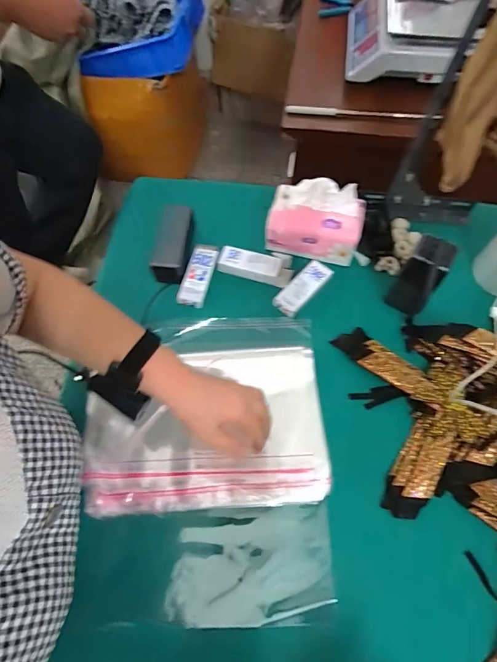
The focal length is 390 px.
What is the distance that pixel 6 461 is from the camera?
0.24m

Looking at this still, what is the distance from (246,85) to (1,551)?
6.535 ft

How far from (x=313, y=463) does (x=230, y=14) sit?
6.080 ft

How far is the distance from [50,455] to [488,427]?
51.0cm

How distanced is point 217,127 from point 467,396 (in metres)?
1.83

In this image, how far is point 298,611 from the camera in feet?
1.51

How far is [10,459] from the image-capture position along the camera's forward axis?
24.8 centimetres

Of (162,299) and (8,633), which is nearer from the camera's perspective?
(8,633)

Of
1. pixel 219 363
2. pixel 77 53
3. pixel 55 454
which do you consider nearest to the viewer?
pixel 55 454

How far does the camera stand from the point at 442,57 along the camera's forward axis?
2.683 ft

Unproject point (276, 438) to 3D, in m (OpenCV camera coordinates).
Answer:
(0.038, 0.148, 0.534)

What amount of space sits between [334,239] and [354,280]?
0.09 meters

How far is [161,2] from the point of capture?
1.35 metres

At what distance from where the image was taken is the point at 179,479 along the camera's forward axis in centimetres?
50.8

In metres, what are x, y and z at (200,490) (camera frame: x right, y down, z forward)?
(-0.062, 0.207, 0.503)

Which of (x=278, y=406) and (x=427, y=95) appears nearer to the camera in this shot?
(x=278, y=406)

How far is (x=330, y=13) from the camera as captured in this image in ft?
3.45

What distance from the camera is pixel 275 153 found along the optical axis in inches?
72.26

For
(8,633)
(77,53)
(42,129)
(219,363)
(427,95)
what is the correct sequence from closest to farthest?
(8,633) < (219,363) < (427,95) < (42,129) < (77,53)

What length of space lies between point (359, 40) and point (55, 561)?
3.858 ft

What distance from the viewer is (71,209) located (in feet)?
3.80

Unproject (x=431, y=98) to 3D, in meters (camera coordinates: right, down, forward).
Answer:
(0.389, -0.495, 0.827)

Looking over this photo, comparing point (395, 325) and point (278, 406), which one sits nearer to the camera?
point (278, 406)
